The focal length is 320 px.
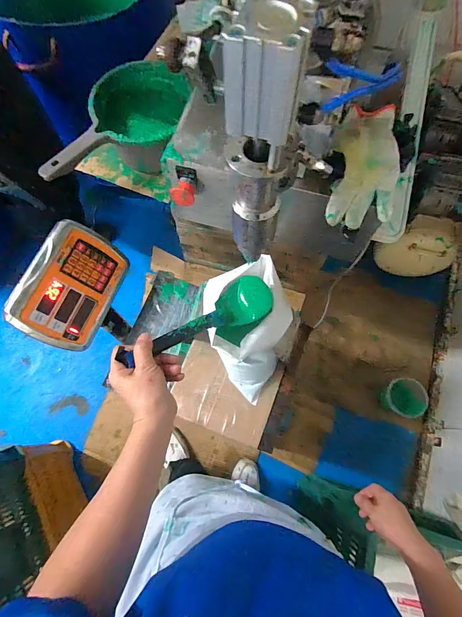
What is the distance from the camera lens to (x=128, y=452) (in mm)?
355

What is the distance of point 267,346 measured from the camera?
56.2 cm

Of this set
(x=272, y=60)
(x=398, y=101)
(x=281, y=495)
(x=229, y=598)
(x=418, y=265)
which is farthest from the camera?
(x=418, y=265)

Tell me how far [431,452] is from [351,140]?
1177 mm

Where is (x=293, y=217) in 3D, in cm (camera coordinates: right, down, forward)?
(17.1, -24.7, 88.3)

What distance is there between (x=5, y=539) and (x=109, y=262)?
65.1 centimetres

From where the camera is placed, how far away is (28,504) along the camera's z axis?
80.6 centimetres

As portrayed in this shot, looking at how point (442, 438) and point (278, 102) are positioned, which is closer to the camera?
point (278, 102)

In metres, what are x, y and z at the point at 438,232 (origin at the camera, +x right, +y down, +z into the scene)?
(0.725, -0.264, 1.141)

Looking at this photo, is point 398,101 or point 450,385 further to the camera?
point 450,385

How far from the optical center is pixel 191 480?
26.90 inches

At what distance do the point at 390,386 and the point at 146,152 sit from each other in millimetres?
1091

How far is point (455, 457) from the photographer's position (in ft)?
3.396

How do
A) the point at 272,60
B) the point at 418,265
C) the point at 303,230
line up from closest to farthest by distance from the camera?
the point at 272,60, the point at 303,230, the point at 418,265

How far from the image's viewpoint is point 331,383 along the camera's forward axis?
124.3cm

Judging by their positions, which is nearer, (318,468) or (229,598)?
(229,598)

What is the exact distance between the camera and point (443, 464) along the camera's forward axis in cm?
107.5

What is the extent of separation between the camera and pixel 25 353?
1280mm

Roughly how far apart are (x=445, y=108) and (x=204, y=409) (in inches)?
47.88

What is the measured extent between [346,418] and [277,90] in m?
1.214

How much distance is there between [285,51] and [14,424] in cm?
146.3

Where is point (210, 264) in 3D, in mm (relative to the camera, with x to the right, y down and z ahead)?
(-74, -158, 1159)

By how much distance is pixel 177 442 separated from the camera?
113.7 centimetres
